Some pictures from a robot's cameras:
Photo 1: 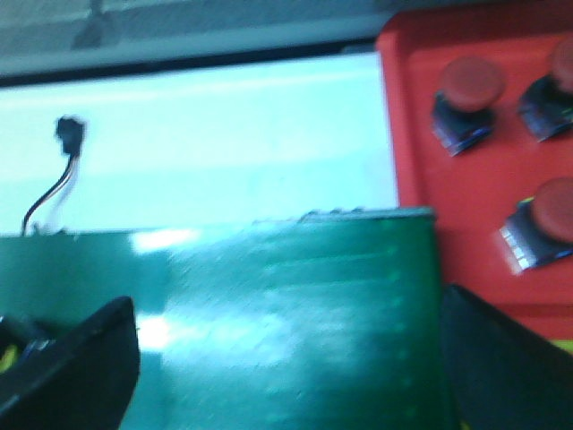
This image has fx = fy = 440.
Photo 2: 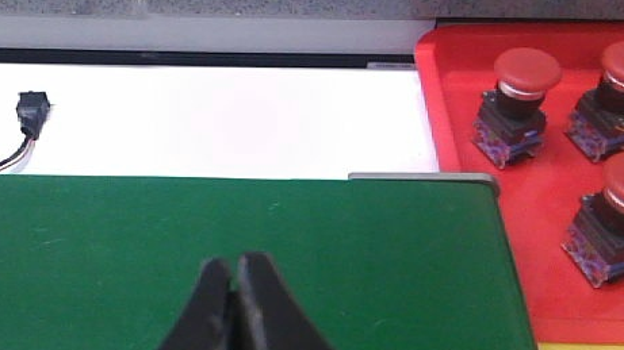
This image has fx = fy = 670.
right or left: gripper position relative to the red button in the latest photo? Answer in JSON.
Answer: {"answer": "left"}
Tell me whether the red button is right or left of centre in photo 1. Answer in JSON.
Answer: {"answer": "right"}
